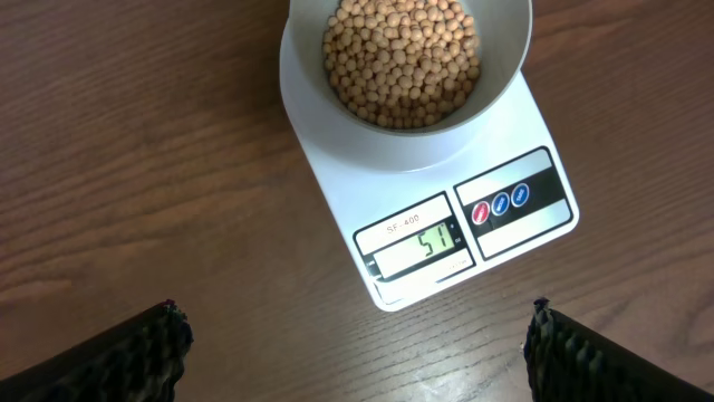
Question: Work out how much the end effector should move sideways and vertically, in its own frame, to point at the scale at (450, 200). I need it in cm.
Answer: Right 6.0 centimetres and down 3.3 centimetres.

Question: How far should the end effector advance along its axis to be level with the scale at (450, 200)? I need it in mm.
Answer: Approximately 145 millimetres.

